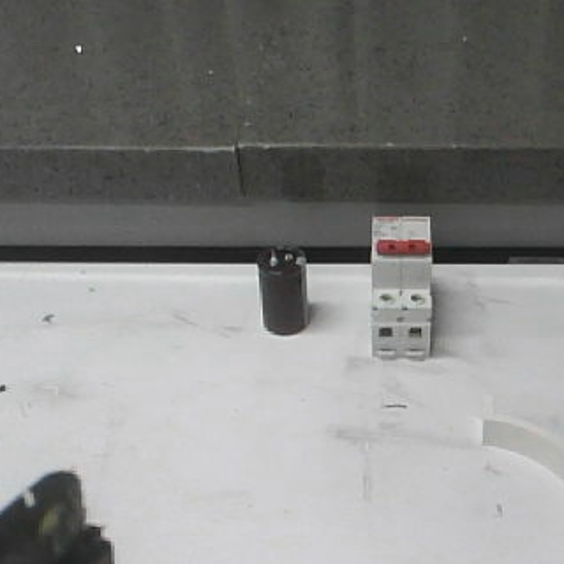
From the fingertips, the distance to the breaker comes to 393 millimetres.
